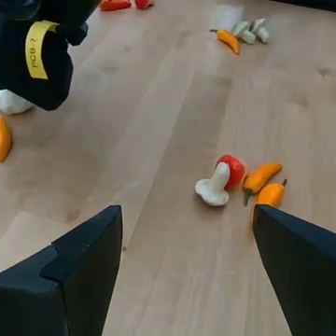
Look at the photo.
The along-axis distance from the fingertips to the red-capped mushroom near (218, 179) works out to 13.3cm.
